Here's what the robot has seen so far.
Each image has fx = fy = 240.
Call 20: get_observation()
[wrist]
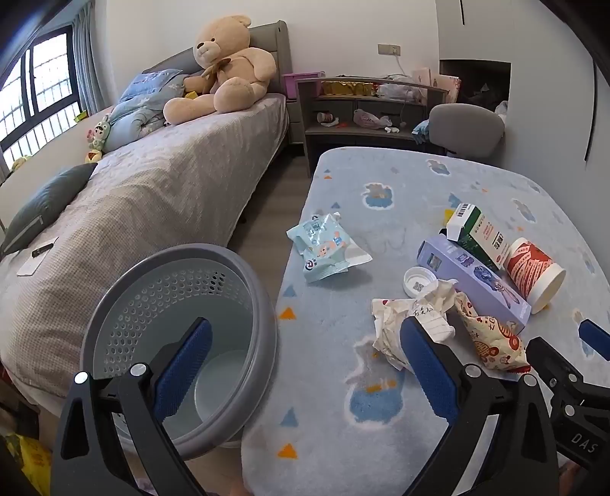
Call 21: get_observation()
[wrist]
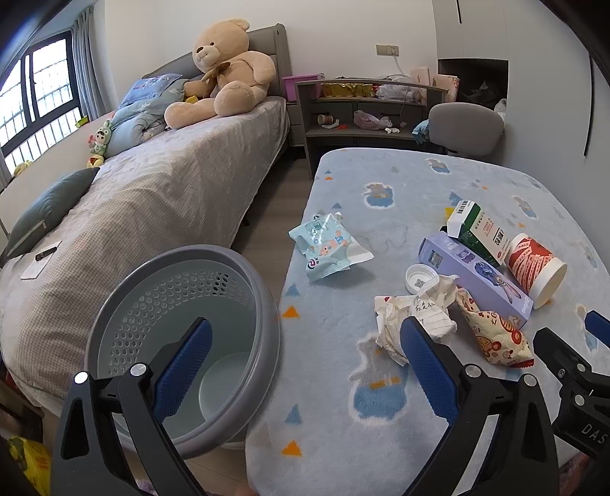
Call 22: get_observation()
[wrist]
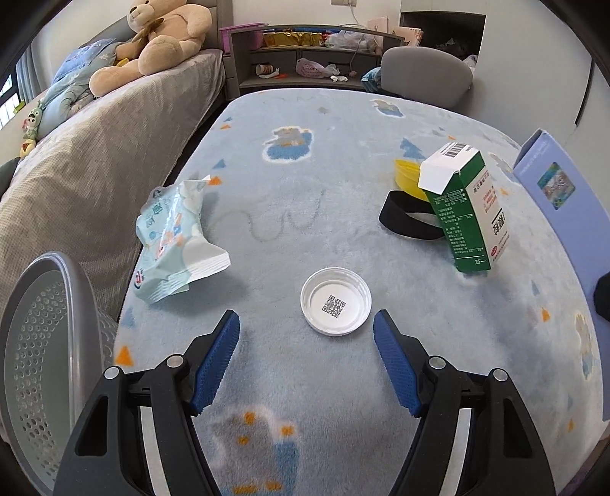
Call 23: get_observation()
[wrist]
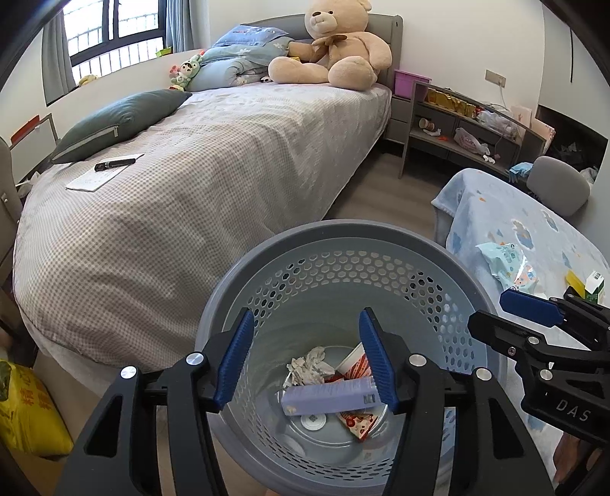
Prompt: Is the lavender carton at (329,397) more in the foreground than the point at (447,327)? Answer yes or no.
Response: no

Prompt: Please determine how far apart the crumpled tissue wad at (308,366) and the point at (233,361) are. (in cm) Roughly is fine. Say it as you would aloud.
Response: thirty-one centimetres

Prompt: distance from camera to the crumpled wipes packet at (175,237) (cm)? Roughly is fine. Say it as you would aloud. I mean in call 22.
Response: twelve centimetres

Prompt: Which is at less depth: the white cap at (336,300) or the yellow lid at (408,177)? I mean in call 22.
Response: the white cap

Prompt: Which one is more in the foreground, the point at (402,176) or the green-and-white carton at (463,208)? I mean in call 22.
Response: the green-and-white carton at (463,208)

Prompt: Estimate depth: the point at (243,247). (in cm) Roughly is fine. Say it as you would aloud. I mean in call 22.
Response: sixteen centimetres

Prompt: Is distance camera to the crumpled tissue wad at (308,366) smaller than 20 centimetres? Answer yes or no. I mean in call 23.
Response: no

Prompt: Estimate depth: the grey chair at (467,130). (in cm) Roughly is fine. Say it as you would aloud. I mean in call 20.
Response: sixty-five centimetres

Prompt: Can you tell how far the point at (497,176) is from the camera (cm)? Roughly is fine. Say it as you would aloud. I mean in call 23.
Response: ninety-one centimetres

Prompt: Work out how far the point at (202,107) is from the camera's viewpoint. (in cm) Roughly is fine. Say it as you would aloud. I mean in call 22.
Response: eighty-eight centimetres

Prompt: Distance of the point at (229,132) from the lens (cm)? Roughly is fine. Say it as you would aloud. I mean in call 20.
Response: seventy-eight centimetres

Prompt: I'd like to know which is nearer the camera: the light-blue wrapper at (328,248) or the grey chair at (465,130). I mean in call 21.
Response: the light-blue wrapper

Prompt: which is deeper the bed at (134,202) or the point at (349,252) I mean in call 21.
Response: the bed at (134,202)

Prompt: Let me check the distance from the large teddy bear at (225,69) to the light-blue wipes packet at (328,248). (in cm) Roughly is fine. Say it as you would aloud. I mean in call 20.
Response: one hundred fifty-five centimetres

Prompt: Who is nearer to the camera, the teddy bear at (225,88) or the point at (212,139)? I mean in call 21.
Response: the point at (212,139)

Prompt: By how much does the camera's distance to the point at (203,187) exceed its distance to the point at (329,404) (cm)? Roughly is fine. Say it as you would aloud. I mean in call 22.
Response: six centimetres

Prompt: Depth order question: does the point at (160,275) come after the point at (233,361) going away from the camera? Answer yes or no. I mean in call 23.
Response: yes

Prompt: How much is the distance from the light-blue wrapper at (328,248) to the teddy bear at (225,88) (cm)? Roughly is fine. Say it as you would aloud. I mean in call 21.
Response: one hundred seven centimetres

